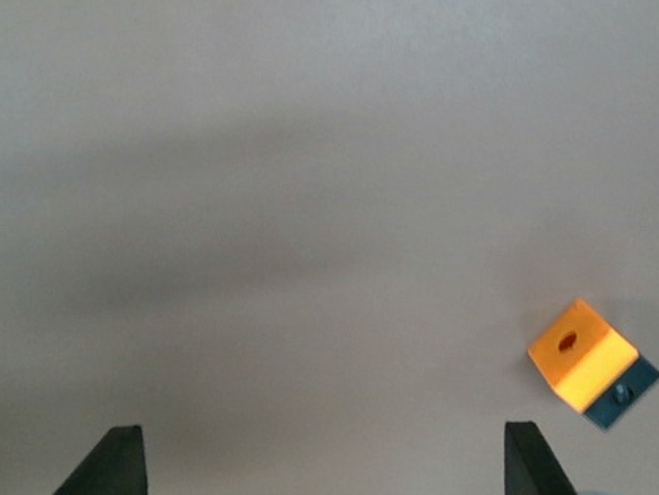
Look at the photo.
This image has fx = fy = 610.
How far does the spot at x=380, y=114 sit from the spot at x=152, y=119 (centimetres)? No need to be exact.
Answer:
19 centimetres
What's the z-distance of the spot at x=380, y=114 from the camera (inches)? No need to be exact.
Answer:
20 inches
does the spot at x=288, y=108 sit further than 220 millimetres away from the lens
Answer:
Yes
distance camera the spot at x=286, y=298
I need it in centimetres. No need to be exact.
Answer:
57 centimetres
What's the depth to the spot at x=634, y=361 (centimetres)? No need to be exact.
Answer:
50 centimetres
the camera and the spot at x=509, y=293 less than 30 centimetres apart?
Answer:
No
